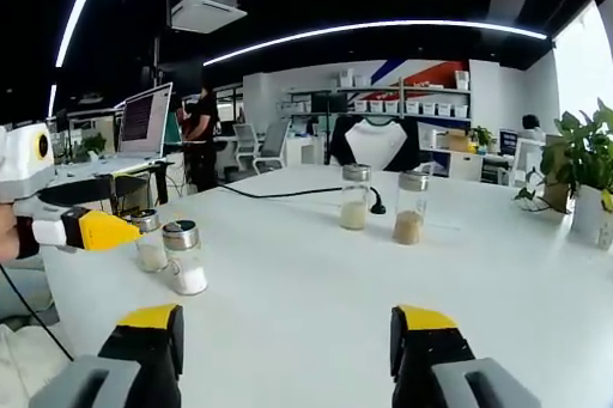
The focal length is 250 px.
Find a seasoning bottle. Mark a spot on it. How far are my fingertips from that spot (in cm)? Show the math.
Where the fingertips would meet: pixel (307, 298), depth ~ 12.8 cm
Seasoning bottle: pixel (357, 175), depth ~ 44.1 cm
Ahead = object depth - fingertip depth = 44.1 - 12.8 = 31.3 cm
Right of the fingertips ~ 11.6 cm
Down from the fingertips ~ -9.1 cm
Straight-line distance = sqrt(ahead**2 + right**2 + down**2) = sqrt(31.3**2 + 11.6**2 + (-9.1)**2) = 34.6 cm
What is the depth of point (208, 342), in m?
0.208
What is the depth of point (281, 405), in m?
0.143
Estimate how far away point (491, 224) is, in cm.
43.7
